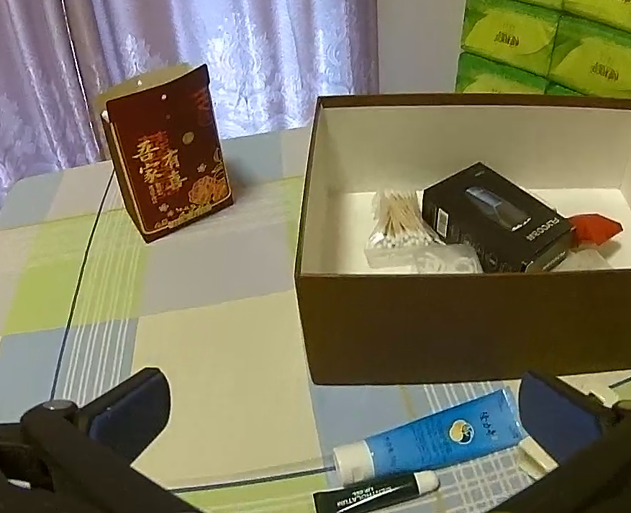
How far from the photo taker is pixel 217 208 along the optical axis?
56.8cm

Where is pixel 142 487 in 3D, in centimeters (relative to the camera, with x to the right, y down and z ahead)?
(-2.6, 3.4, 7.0)

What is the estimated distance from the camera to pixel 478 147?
1.719ft

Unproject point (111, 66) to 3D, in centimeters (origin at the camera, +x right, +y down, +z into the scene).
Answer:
(-56.9, -51.8, 134.0)

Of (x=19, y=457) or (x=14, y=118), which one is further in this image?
(x=14, y=118)

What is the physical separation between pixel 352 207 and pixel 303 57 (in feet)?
3.393

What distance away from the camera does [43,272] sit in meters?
0.519

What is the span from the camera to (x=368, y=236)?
526 millimetres

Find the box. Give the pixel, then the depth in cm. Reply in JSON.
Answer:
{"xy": [515, 319], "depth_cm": 33.7}

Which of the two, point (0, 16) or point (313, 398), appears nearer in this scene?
point (313, 398)

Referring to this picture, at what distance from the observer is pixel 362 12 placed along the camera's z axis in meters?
1.373

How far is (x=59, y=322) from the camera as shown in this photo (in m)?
0.468

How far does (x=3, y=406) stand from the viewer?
0.399m

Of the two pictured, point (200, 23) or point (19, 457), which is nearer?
point (19, 457)

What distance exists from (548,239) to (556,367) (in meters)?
0.117

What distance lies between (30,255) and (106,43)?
0.984m

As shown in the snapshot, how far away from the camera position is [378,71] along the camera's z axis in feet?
4.901

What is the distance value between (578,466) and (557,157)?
52.0 cm

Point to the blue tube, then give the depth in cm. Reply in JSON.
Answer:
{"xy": [425, 434], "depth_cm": 34.7}
